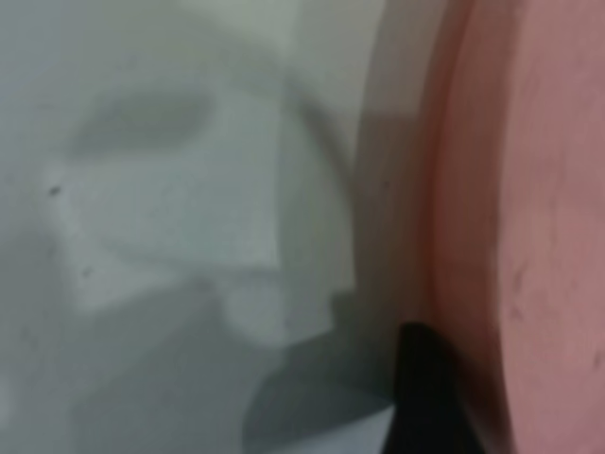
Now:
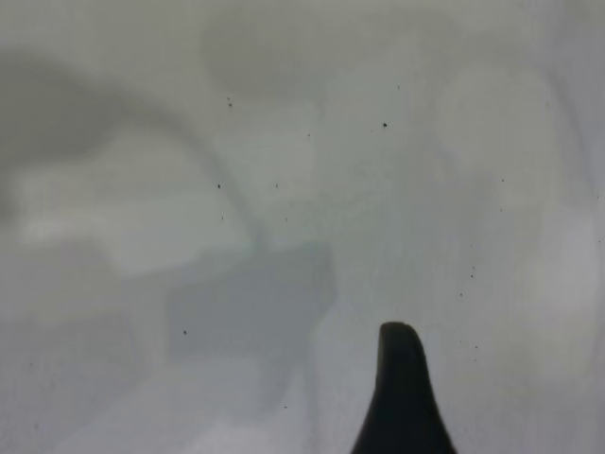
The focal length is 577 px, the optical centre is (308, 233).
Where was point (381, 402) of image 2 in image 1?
on the gripper
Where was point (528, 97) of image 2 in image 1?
out of view
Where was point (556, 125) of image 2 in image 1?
out of view
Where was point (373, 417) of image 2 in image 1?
on the gripper
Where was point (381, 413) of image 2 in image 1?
on the gripper
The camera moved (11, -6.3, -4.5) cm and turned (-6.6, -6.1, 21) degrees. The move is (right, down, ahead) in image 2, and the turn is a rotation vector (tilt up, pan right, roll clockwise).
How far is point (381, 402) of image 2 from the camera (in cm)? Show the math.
In image 1: it moves with the camera, so can't triangulate
Estimated depth ≈ 9.4 cm
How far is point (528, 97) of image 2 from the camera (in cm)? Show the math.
In image 1: out of view, so can't triangulate
Estimated depth ≈ 17.3 cm
